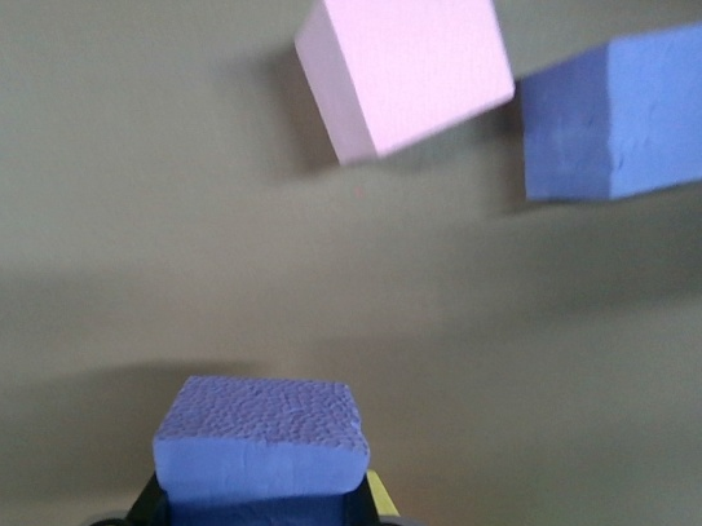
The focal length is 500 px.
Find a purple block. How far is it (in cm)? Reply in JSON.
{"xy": [238, 440], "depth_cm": 13.1}
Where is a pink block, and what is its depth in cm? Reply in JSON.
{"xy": [398, 70], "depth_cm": 18.1}
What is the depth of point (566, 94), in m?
0.223
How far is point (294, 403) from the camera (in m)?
0.159
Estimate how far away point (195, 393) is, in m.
0.163
